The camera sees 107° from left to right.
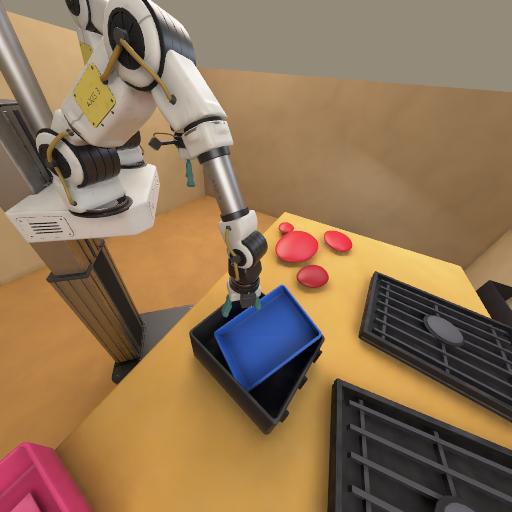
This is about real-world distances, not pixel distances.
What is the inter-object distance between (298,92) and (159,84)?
2.55 metres

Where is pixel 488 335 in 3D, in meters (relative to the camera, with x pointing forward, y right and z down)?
(0.726, 0.891, 0.305)

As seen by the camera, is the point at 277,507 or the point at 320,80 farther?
the point at 320,80

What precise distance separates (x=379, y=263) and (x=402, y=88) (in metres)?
1.87

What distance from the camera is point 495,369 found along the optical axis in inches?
24.70

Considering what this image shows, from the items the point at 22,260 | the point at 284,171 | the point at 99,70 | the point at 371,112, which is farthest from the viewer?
the point at 284,171

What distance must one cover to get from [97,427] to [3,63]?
0.81m

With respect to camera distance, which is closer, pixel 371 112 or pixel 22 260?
pixel 22 260

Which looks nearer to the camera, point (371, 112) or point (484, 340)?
point (484, 340)

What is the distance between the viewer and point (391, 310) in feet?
2.56

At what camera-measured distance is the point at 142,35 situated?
0.22 m

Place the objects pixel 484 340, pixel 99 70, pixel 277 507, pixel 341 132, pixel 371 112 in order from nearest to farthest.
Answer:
pixel 99 70, pixel 277 507, pixel 484 340, pixel 371 112, pixel 341 132

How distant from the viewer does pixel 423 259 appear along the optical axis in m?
1.16

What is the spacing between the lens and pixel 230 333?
1.992 feet

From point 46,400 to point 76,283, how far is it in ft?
3.28

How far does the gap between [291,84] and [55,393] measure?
3291 mm

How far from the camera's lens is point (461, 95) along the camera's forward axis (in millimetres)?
1641

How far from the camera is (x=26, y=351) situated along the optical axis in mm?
1240

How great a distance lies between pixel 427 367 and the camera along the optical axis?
60.0 centimetres

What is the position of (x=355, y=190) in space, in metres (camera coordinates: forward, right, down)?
(2.380, 1.251, -0.824)

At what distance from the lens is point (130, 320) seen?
38.78 inches

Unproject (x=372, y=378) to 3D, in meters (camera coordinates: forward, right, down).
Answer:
(0.599, 0.368, 0.387)

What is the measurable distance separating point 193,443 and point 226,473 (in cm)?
9.5
